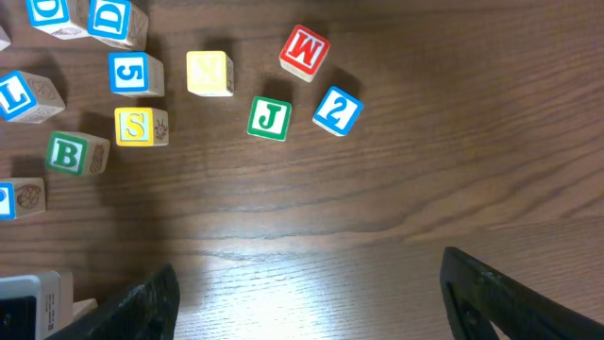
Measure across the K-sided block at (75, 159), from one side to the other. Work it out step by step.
True size ≈ 3.3 cm
Edges: (73, 174), (81, 133)
Size in pixels = √((81 − 73)² + (174 − 133)²) = 42 px
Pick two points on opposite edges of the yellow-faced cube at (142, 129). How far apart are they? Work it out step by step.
True size ≈ 2.9 cm
Edges: (142, 108), (142, 145)
Size in pixels = 145 − 108 = 37 px
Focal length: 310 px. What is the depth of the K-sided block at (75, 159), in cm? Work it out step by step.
Depth = focal length × true size / size in pixels = 310 × 3.3 / 42 = 24.4 cm
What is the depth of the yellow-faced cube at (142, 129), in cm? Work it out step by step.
Depth = focal length × true size / size in pixels = 310 × 2.9 / 37 = 24.3 cm
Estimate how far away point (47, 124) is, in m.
0.27
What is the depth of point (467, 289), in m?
0.08
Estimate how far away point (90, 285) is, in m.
0.28
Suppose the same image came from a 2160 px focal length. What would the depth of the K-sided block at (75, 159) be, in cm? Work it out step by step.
Depth = focal length × true size / size in pixels = 2160 × 3.3 / 42 = 169.7 cm
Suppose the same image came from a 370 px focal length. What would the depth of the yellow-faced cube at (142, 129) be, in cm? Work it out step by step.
Depth = focal length × true size / size in pixels = 370 × 2.9 / 37 = 29.0 cm
